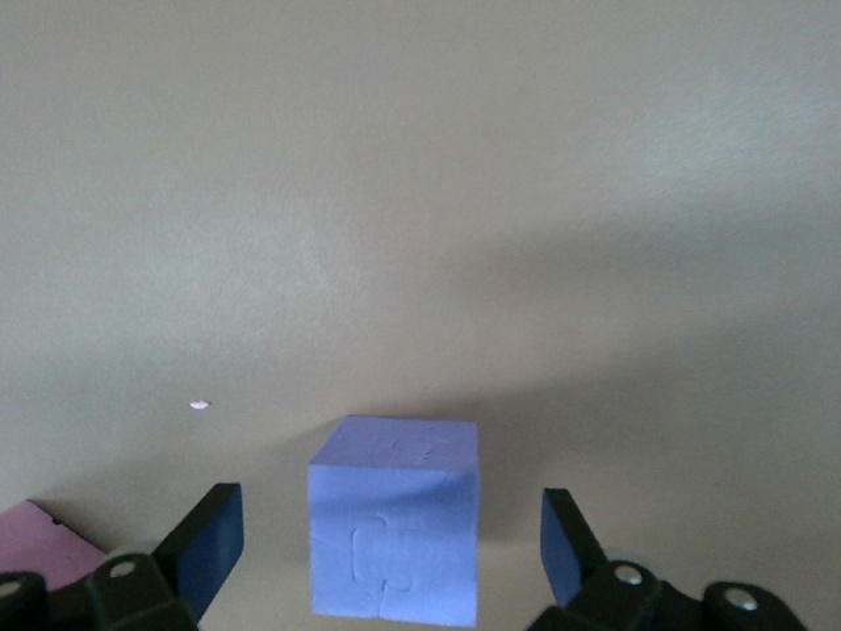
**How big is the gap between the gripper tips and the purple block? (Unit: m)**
approx 0.008 meters

